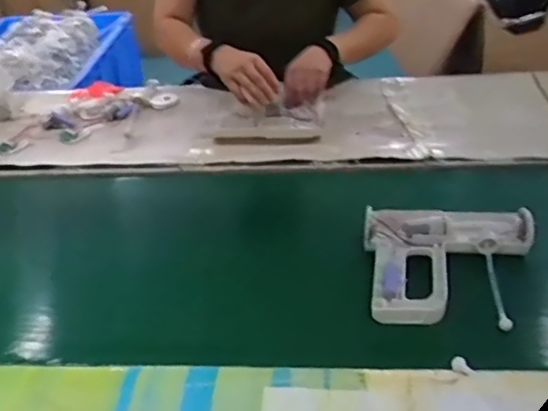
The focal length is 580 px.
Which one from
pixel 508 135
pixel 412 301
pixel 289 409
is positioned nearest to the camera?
pixel 289 409

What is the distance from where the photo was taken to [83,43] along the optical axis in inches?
63.74

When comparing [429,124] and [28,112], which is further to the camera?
[28,112]

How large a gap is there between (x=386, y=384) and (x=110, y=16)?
1.463m

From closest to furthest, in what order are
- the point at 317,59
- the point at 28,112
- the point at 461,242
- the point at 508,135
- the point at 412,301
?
the point at 412,301, the point at 461,242, the point at 508,135, the point at 317,59, the point at 28,112

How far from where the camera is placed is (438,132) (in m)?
1.010

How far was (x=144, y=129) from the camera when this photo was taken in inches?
43.70

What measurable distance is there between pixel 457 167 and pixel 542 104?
0.261 meters

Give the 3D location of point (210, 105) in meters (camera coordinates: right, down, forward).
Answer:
(-0.125, -0.197, 1.151)

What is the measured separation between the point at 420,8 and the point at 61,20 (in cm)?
96.2

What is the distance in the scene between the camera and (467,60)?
1.136 m

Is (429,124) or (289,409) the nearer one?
(289,409)

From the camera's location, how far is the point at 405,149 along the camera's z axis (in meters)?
0.958

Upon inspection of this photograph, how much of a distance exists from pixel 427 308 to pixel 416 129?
446mm

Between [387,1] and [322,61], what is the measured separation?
251 millimetres

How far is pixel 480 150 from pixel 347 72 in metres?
0.315

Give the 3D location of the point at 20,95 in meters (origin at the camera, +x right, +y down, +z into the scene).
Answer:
(-0.536, -0.232, 1.232)

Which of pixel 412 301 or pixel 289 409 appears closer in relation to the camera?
pixel 289 409

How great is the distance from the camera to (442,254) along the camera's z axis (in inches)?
29.77

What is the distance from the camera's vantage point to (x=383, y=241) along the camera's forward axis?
0.777 meters

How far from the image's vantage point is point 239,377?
61.4 cm

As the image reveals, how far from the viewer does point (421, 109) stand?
1.052 meters

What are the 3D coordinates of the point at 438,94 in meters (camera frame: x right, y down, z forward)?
(0.304, -0.206, 1.074)
